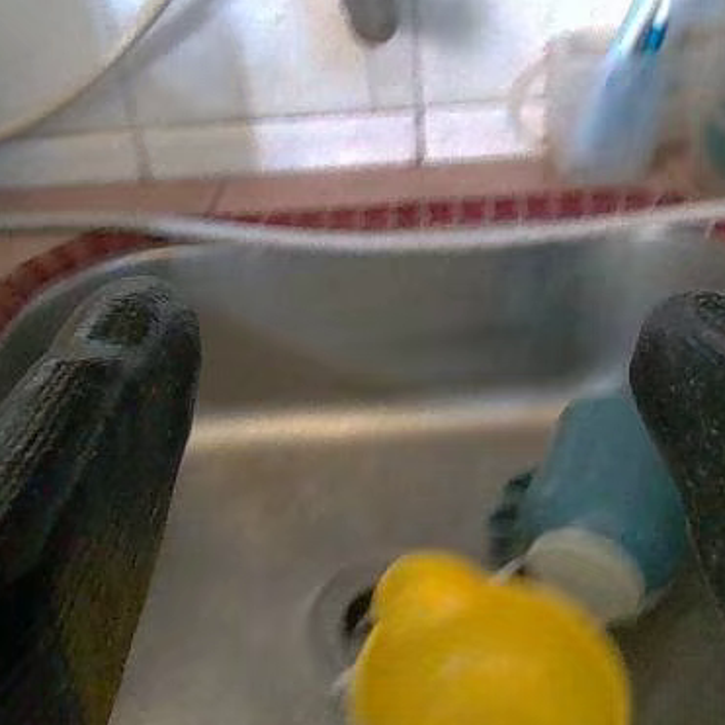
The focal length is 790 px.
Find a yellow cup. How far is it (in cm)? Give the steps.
Position in the image: (491, 657)
Endpoints: (362, 646), (614, 646)
Size in the image = 614 − 362 = 252 px
Physical size ≈ 10.1 cm
Distance from the camera = focal length × physical size / size in the image = 790 × 10.1 / 252 = 31.7 cm
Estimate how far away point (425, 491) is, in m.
0.477
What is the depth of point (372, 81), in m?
0.499
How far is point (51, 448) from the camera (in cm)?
6.6
